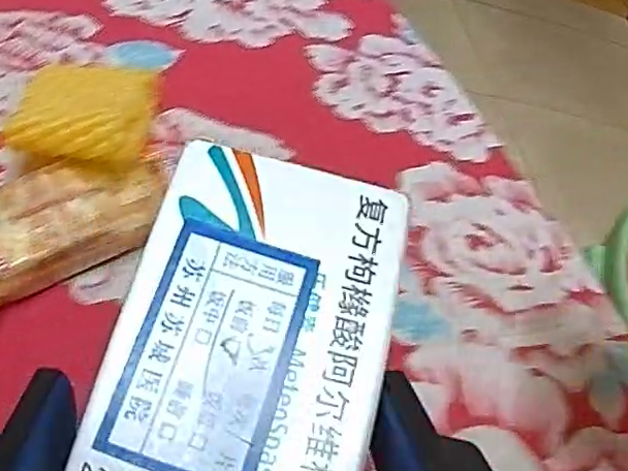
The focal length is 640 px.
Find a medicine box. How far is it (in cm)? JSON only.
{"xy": [225, 429], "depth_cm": 10.5}
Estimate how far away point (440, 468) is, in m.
0.087
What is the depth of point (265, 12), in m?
0.385
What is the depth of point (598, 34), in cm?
177.8
